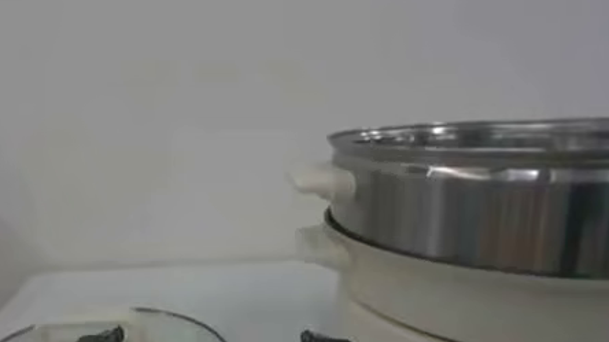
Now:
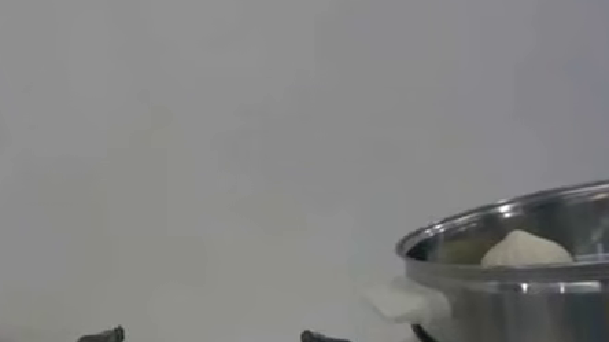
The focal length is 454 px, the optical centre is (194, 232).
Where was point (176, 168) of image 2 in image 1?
[145, 25]
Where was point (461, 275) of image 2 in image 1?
[377, 156]
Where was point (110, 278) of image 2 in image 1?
[57, 127]
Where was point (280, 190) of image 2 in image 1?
[246, 73]
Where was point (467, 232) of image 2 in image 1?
[400, 142]
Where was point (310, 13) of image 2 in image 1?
out of view
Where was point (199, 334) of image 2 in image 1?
[137, 202]
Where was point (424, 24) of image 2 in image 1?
out of view
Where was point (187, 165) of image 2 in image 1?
[157, 24]
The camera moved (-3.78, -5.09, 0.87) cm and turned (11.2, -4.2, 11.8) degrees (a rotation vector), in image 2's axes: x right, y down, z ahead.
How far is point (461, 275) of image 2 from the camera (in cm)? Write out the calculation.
In image 1: (377, 156)
Lens distortion: small
Corrected for the turn = (377, 156) rotated by (-11.2, 4.2, -11.8) degrees = (402, 204)
Disparity in y = 204 − 275 = -71 px
Pixels from centre = 204 − 232 = -28 px
Depth = (focal length × move down − pixels from centre × move ahead) ÷ disparity = (454 × (-5.09) − (-28) × 0.87) ÷ (-71) = (-2310.86 − (-24.36)) ÷ (-71) = -2286.5 ÷ (-71) = 32.2 cm
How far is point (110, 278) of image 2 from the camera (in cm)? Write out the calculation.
In image 1: (57, 127)
Lens distortion: small
Corrected for the turn = (57, 127) rotated by (-11.2, 4.2, -11.8) degrees = (86, 244)
Disparity in y = 244 − 278 = -34 px
Pixels from centre = 244 − 232 = 12 px
Depth = (focal length × move down − pixels from centre × move ahead) ÷ disparity = (454 × (-5.09) − 12 × 0.87) ÷ (-34) = (-2310.86 − 10.44) ÷ (-34) = -2321.3 ÷ (-34) = 68.3 cm
